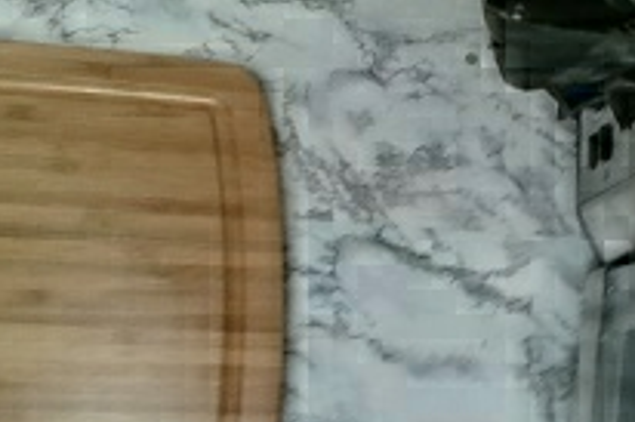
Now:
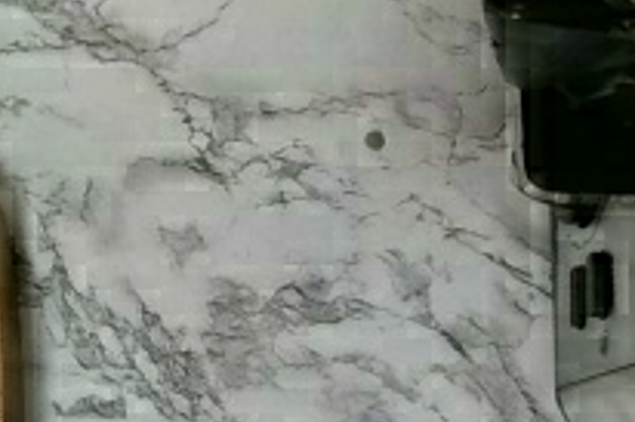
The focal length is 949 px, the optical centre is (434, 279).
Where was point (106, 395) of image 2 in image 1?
[322, 208]
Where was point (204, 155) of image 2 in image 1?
[372, 68]
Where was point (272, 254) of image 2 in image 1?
[412, 128]
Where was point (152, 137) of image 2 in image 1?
[342, 56]
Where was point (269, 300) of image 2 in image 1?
[411, 155]
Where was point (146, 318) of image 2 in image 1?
[342, 165]
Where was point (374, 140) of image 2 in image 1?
[470, 58]
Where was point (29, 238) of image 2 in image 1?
[276, 117]
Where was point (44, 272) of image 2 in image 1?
[286, 137]
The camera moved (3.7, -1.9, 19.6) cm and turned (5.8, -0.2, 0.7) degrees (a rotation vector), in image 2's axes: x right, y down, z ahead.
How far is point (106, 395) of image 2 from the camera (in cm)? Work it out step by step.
Match in image 1: (322, 208)
Lens distortion: small
Without the rotation = (322, 208) rotated by (-5.8, 0.2, -0.7) degrees = (325, 306)
Shift in x = 325 - 106 = 219 px
Pixels from centre = 325 - 434 = -109 px
Depth = (focal length * move right - pixels from centre * move ahead) / shift = (949 * 3.7 - (-109) * 19.6) / 219 = (3511.3 - (-2136.4)) / 219 = 5647.7 / 219 = 25.8 cm
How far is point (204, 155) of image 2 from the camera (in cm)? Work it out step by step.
Match in image 1: (372, 68)
Lens distortion: small
Without the rotation = (372, 68) rotated by (-5.8, 0.2, -0.7) degrees = (374, 168)
Shift in x = 374 - 204 = 170 px
Pixels from centre = 374 - 434 = -60 px
Depth = (focal length * move right - pixels from centre * move ahead) / shift = (949 * 3.7 - (-60) * 19.6) / 170 = (3511.3 - (-1176)) / 170 = 4687.3 / 170 = 27.6 cm
